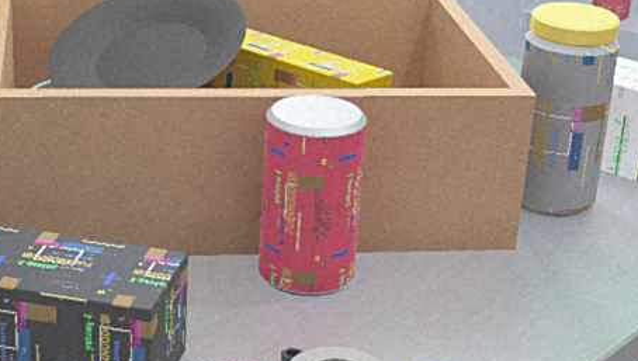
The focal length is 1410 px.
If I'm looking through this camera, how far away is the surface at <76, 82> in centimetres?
103.3 centimetres.
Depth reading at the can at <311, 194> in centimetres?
91.0 centimetres.
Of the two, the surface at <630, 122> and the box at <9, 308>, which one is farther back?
The surface at <630, 122>.
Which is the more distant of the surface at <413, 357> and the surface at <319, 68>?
The surface at <319, 68>.
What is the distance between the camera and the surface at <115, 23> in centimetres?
108.7 centimetres.
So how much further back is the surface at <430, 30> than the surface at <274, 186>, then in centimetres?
28.8 centimetres.
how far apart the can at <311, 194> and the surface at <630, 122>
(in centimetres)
35.3 centimetres.
